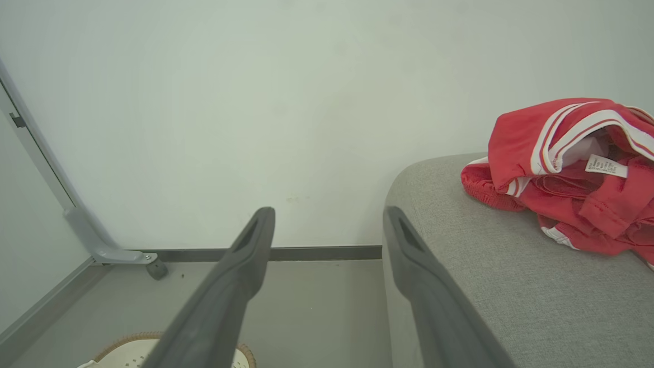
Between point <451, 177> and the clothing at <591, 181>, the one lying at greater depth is point <451, 177>.
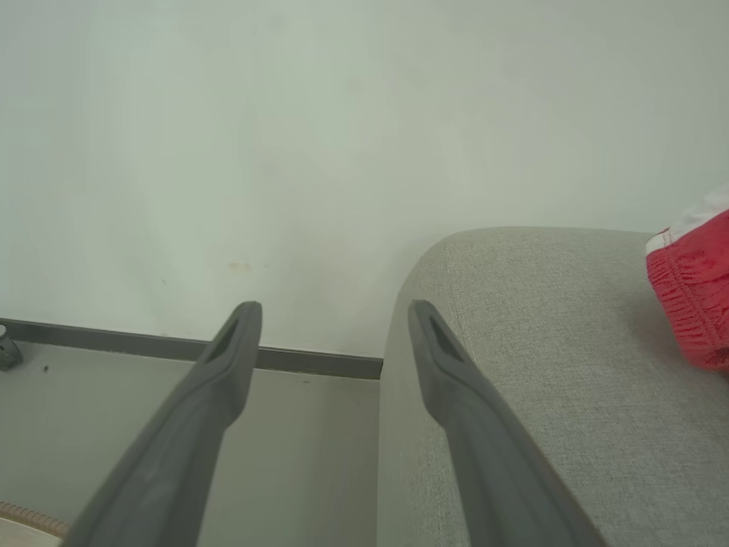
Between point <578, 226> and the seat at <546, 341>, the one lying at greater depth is point <578, 226>.
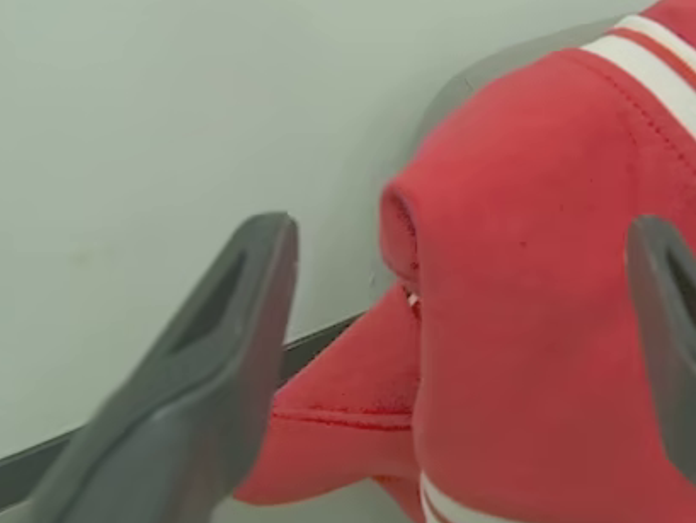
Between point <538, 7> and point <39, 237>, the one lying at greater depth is point <538, 7>.
